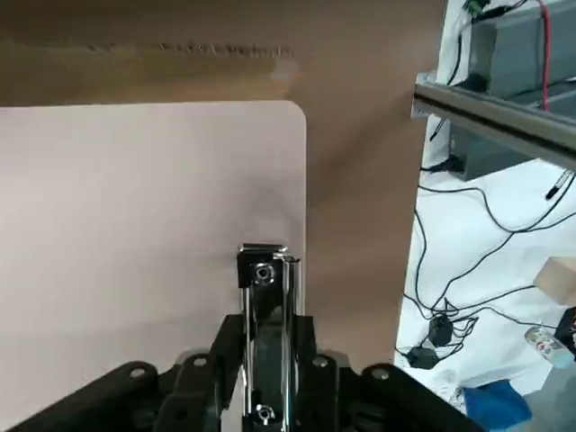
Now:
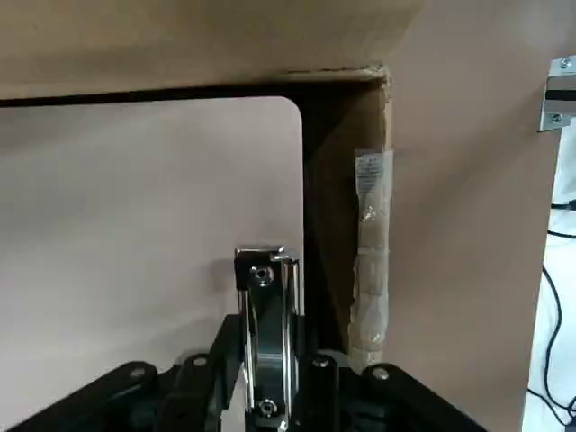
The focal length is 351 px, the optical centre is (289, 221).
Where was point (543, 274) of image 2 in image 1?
[415, 215]
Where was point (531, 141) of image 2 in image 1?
[404, 125]
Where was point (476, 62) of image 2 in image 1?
[367, 70]
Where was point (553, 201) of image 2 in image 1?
[422, 165]
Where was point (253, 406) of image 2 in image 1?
moved
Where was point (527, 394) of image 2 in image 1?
[404, 297]
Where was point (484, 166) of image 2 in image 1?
[373, 139]
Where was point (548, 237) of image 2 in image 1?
[419, 189]
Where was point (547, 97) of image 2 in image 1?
[415, 97]
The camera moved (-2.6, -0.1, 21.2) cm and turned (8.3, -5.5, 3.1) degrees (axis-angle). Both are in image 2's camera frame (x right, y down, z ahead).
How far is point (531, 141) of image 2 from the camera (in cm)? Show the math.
Match in image 1: (404, 125)
Lens distortion: small
Without the rotation = (404, 125) rotated by (-8.3, 5.5, -3.1) degrees = (434, 169)
Shift in x = 434 − 531 = -97 px
Pixels from centre = 434 − 289 = 145 px
Depth = (focal length × move right − pixels from centre × move ahead) ÷ shift = (351 × (-2.6) − 145 × 21.2) ÷ (-97) = (-912.6 − 3074) ÷ (-97) = -3986.6 ÷ (-97) = 41.1 cm
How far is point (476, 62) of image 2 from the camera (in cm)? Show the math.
Match in image 1: (367, 70)
Lens distortion: small
Without the rotation = (367, 70) rotated by (-8.3, 5.5, -3.1) degrees = (391, 120)
Shift in x = 391 − 476 = -85 px
Pixels from centre = 391 − 289 = 102 px
Depth = (focal length × move right − pixels from centre × move ahead) ÷ shift = (351 × (-2.6) − 102 × 21.2) ÷ (-85) = (-912.6 − 2162.4) ÷ (-85) = -3075 ÷ (-85) = 36.2 cm
